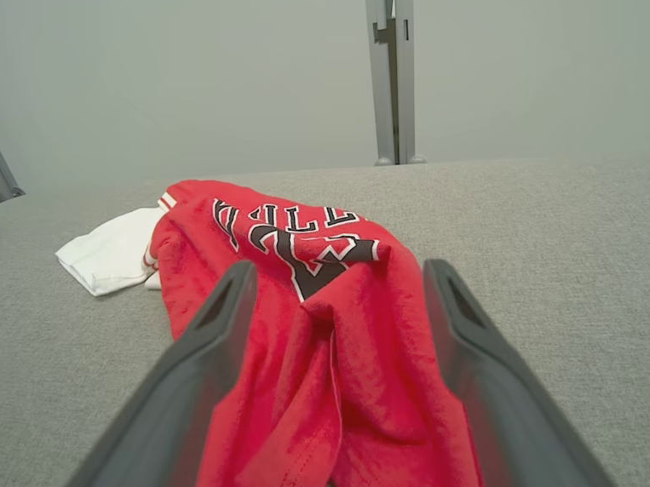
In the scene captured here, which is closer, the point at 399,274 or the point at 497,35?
the point at 399,274

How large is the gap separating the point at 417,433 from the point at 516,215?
0.234 m

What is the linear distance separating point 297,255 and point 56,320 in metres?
0.210

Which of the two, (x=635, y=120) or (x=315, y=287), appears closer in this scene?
(x=315, y=287)

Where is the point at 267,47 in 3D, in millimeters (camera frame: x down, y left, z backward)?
(-390, 113, -831)

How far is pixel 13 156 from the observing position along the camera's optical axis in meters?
1.076

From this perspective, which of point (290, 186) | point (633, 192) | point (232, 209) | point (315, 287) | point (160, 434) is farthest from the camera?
point (290, 186)

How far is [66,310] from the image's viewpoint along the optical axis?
34.2 cm

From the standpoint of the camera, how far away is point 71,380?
282 mm

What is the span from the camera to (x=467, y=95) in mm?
805

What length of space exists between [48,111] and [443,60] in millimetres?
909

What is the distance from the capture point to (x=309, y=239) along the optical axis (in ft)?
0.916

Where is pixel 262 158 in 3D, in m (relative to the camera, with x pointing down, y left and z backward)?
(-0.192, 0.140, -0.957)

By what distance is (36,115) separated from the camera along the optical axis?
1.002 metres

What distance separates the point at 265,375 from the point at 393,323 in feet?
0.276

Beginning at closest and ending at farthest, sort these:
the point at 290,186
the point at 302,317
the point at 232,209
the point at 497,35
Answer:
1. the point at 302,317
2. the point at 232,209
3. the point at 290,186
4. the point at 497,35

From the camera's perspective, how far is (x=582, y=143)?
2.647 ft

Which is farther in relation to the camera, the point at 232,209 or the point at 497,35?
the point at 497,35

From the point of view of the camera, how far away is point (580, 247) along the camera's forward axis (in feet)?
1.051

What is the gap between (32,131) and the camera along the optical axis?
3.368ft

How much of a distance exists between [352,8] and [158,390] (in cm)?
83.9

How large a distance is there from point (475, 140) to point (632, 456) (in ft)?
2.422

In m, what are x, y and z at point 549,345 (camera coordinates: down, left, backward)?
(0.060, -0.133, -0.248)
